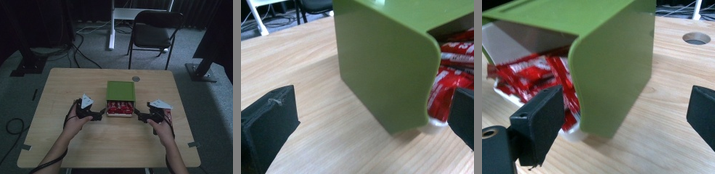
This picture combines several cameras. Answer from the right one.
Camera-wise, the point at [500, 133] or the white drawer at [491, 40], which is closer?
The point at [500, 133] is closest.

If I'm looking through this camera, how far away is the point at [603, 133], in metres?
It's about 0.159 metres away.

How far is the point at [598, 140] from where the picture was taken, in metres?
Its depth is about 0.185 metres.

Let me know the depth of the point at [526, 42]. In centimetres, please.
Maybe 19.5 centimetres.

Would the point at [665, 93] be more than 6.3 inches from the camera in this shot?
yep

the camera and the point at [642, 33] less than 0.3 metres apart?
yep

